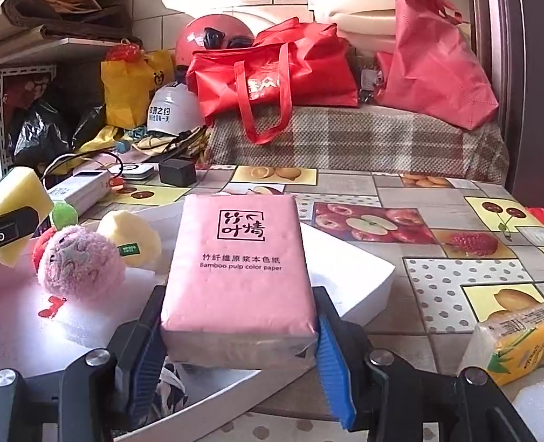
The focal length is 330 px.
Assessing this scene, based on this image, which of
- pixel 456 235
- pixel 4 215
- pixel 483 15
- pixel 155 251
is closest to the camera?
pixel 4 215

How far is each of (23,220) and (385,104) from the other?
0.79 meters

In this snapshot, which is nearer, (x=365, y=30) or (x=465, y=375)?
(x=465, y=375)

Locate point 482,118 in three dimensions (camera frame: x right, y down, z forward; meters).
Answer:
(0.460, -0.211, 0.588)

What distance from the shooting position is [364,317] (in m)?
0.24

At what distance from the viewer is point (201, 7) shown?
97.7cm

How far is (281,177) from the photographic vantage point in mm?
609

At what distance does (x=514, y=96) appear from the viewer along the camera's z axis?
2.034 ft

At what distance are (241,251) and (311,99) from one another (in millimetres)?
686

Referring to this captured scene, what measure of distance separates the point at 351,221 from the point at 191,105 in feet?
2.14

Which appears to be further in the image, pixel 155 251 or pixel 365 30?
pixel 365 30

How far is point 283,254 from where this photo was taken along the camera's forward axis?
117 millimetres

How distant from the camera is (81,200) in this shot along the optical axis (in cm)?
44.6

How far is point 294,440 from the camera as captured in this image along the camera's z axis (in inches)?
6.28

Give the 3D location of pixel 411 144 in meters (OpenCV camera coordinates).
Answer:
(0.316, -0.168, 0.687)

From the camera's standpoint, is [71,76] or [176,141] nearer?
[176,141]

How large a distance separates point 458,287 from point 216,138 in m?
0.67

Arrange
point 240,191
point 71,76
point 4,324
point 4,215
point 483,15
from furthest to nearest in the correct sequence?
point 71,76 → point 483,15 → point 240,191 → point 4,324 → point 4,215

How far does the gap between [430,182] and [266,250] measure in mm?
551

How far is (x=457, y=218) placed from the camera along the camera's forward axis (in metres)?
0.45

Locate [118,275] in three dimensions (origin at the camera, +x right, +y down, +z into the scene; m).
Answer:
(-0.112, 0.041, 0.223)

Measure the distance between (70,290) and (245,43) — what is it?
2.730ft

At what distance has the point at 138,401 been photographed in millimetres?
66
